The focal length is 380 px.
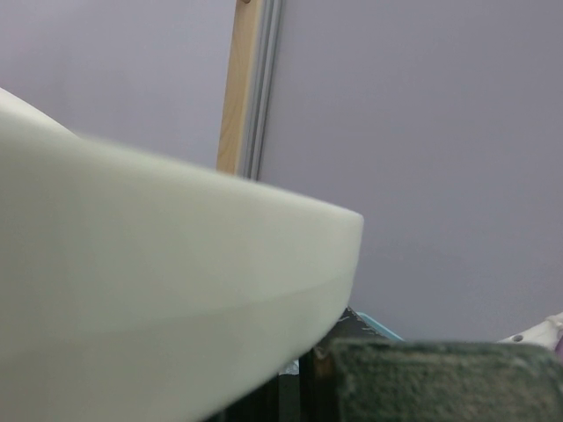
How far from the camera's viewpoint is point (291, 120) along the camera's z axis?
836 mm

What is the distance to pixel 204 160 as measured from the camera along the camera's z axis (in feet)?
2.622

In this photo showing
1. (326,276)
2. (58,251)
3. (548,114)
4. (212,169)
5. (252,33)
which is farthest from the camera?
(212,169)

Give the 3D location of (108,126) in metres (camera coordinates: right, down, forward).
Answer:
(-0.270, -0.133, 0.598)

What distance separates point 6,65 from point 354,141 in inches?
22.57

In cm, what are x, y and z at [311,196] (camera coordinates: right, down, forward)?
(6.8, -3.2, 84.9)

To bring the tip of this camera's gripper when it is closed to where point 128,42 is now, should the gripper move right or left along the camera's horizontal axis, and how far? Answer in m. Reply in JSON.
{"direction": "left", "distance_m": 0.234}

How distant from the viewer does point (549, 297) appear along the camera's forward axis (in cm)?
64.2

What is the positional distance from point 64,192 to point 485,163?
2.368 feet

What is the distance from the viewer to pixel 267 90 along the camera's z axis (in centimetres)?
82.8

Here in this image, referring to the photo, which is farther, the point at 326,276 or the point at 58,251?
the point at 326,276

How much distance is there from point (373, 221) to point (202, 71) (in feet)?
1.456

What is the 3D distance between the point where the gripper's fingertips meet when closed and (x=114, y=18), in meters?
0.556

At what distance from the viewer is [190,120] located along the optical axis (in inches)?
28.68

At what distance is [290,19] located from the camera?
78.1 cm

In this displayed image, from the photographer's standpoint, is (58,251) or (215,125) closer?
(58,251)

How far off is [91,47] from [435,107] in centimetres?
56.4

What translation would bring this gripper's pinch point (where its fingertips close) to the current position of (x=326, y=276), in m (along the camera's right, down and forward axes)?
(0.007, -0.004, -0.060)

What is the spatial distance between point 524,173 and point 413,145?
19.3 cm

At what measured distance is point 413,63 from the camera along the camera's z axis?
2.223 feet

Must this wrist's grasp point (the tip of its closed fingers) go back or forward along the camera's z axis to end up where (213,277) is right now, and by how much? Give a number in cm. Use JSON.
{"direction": "back", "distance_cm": 8.6}

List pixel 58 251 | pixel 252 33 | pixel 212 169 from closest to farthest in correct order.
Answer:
pixel 58 251 → pixel 252 33 → pixel 212 169

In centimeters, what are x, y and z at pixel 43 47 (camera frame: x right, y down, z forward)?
(-30.5, -21.0, 49.0)

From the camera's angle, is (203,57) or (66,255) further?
(203,57)

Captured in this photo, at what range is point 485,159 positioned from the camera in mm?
652

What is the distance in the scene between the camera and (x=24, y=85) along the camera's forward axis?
486 mm

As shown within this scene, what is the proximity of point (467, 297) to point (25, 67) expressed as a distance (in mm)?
798
